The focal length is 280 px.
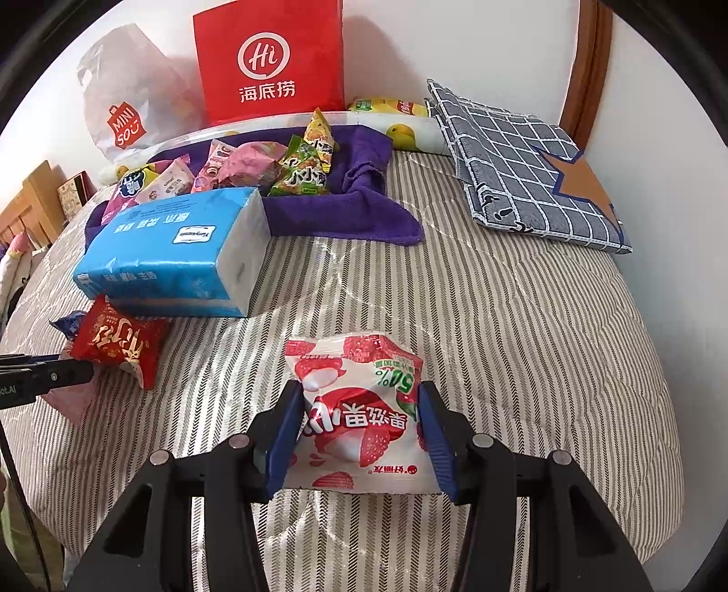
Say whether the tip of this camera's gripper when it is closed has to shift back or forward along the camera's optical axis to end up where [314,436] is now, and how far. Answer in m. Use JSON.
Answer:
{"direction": "back", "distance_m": 0.030}

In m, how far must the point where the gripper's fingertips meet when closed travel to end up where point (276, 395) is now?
0.054

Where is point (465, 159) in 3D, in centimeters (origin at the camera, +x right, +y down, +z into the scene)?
(11.3, -16.9, 25.1)

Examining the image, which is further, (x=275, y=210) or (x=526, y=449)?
(x=275, y=210)

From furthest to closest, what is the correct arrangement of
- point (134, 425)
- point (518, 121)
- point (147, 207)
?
point (518, 121)
point (147, 207)
point (134, 425)

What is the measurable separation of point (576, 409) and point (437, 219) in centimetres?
20.8

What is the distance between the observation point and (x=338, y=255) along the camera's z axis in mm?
218

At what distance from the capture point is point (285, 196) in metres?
0.208

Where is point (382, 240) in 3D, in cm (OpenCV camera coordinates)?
(1.9, -6.3, 22.6)

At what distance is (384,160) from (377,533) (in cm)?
35.2

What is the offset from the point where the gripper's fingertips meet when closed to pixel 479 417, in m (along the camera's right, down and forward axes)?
(0.069, 0.022, 0.016)

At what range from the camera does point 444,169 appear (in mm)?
328

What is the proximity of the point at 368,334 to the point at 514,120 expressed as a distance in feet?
1.554

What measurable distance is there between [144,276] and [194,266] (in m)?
0.046

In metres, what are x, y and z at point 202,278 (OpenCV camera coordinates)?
(-0.090, -0.022, 0.141)

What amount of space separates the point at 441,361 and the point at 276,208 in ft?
0.547

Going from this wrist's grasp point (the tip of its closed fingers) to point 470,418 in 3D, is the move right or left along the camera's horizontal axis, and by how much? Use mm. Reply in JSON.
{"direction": "right", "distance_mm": 63}

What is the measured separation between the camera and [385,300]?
19.4 cm

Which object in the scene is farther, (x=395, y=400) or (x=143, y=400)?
(x=143, y=400)

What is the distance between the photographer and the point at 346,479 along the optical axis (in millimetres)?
96

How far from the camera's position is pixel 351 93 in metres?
0.402

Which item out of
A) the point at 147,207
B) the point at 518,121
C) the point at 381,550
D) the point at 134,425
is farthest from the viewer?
the point at 518,121

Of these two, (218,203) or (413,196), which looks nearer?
(218,203)

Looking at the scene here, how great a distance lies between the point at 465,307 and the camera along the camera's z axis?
19.2 cm

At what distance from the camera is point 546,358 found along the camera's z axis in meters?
0.169

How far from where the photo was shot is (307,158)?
0.731ft

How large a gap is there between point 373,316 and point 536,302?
5.49 inches
